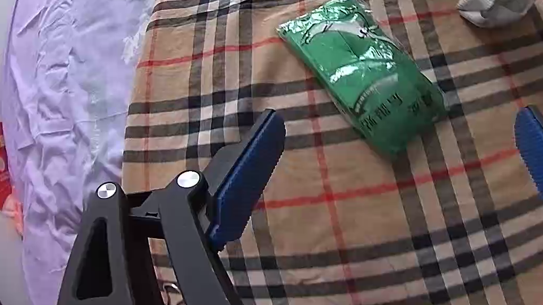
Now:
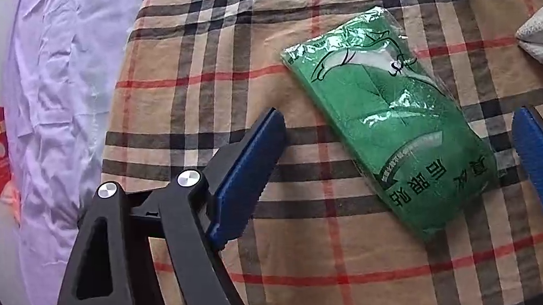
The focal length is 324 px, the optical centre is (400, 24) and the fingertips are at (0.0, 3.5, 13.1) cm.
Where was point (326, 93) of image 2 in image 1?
[312, 53]
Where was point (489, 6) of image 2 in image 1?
out of view
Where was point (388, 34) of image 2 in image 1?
[357, 9]
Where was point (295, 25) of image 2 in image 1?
[286, 8]
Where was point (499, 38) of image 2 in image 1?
[444, 9]
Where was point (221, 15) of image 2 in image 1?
[226, 4]
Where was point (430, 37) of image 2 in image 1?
[389, 11]
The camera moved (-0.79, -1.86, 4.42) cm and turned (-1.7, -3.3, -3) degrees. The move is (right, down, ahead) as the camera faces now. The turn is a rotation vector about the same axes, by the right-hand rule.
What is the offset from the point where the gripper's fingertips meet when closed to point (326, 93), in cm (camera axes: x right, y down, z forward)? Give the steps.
In image 1: (312, 53)
Lens distortion: small
With the camera's turn undone = (312, 53) rotated by (1.7, 3.3, 3) degrees = (331, 39)
Disparity in y = 39 - 93 = -54 px
Pixels from centre = 39 - 24 = 15 px
Depth = (focal length · move down - pixels from centre · move ahead) / disparity = (324 · (-1.86) - 15 · 4.42) / (-54) = (-602.64 - 66.3) / (-54) = -668.94 / (-54) = 12.4 cm
Right of the camera ≈ -2.9 cm
Down from the camera ≈ 2.8 cm
Offset = (right, down, depth) - fingertips = (-2.9, 2.8, 12.4) - (0.0, 3.5, 13.1) = (-2.9, -0.7, -0.7) cm
Between the fingers? maybe
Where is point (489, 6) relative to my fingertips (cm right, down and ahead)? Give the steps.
In image 1: out of view, so can't triangulate
Estimated depth ≈ 15.1 cm
Right of the camera ≈ 4.3 cm
Down from the camera ≈ -0.8 cm
Offset = (right, down, depth) - fingertips = (4.3, -0.8, 15.1) - (0.0, 3.5, 13.1) = (4.3, -4.3, 2.0) cm
Between the fingers? no
